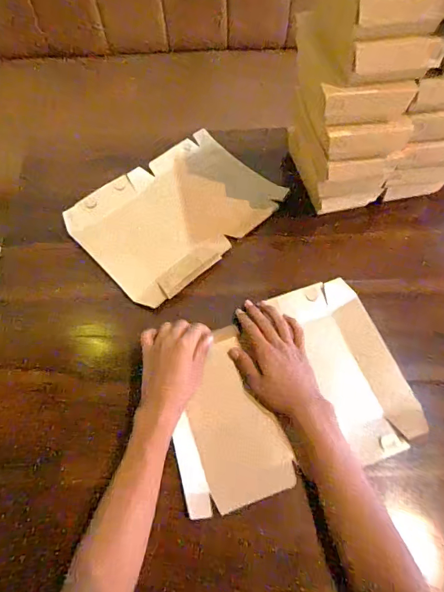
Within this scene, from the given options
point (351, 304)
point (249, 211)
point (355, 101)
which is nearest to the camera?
point (355, 101)

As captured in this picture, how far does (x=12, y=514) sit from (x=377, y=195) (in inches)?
26.29

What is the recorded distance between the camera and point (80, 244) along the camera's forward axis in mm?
651

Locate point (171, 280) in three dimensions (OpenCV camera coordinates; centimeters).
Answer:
(-7.8, -2.4, 62.1)

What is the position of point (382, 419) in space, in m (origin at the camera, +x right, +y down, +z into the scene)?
(0.213, 0.164, 0.533)

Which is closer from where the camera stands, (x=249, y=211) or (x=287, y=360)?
(x=287, y=360)

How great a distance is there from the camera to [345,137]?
51.3cm

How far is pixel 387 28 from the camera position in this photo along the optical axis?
41.3cm

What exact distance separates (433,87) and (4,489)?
2.189 feet

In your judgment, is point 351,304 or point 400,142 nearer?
point 400,142

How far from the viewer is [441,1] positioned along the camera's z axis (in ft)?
1.301

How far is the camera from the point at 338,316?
0.604 meters

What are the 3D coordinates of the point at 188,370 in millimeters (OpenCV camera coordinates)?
(-42, 93, 506)

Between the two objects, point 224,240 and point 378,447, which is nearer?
point 378,447

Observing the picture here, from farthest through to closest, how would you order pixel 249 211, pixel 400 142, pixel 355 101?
pixel 249 211
pixel 400 142
pixel 355 101

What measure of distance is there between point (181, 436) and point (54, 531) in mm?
174

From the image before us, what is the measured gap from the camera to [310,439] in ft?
1.667

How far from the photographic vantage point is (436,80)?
48.0 cm

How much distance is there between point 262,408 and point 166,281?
237 millimetres

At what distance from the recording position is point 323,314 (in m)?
0.611

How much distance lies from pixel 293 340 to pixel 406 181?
31.6 centimetres

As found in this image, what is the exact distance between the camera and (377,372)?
55.4cm

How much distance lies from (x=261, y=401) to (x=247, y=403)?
0.060ft
